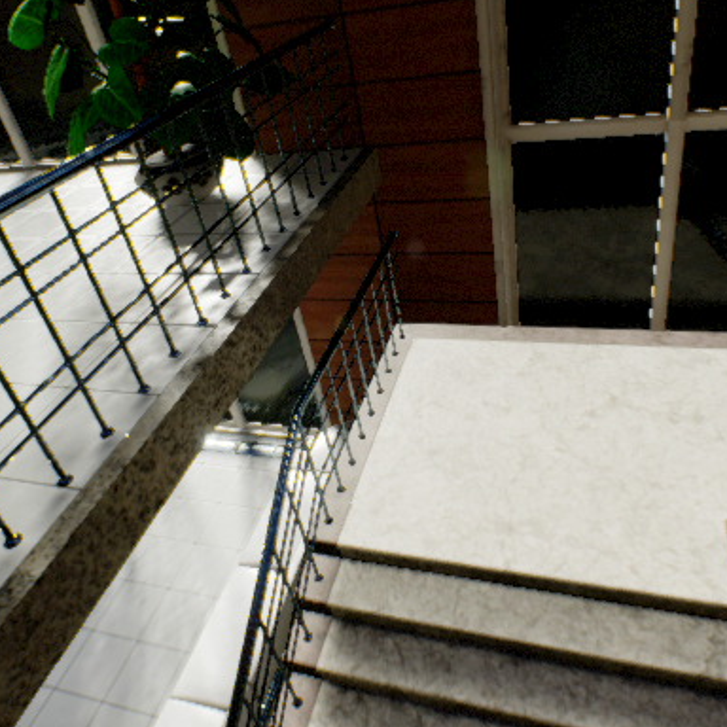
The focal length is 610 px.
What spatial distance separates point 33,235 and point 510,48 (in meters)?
3.76

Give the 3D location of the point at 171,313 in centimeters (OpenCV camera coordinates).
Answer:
(-99, -28, 314)

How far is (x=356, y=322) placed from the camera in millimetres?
5966

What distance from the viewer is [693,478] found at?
3.91m

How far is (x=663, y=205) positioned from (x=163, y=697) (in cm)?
559

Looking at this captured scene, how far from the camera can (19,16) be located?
349 cm

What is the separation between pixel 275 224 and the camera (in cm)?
383

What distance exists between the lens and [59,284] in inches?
144

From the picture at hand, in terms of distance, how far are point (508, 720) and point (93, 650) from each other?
12.9 feet

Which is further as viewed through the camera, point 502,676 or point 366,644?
point 366,644

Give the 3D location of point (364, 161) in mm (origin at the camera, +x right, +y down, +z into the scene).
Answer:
(9, -1567, 4497)

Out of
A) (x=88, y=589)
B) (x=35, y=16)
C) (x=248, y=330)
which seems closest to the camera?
(x=88, y=589)

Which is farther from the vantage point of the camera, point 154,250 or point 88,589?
point 154,250

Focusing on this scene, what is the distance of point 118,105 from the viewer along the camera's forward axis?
348cm

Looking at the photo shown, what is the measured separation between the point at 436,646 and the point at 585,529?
44.2 inches

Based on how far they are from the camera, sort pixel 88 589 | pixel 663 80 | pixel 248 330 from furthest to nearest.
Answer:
pixel 663 80 > pixel 248 330 > pixel 88 589

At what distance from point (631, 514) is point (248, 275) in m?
2.70

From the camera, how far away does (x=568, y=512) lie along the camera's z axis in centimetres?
389

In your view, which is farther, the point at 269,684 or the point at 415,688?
the point at 269,684

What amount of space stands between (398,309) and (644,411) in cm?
217

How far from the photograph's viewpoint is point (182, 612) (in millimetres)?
5896

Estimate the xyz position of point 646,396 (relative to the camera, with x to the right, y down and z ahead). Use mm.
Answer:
(2098, 217, 4513)

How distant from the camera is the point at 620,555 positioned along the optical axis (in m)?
3.61
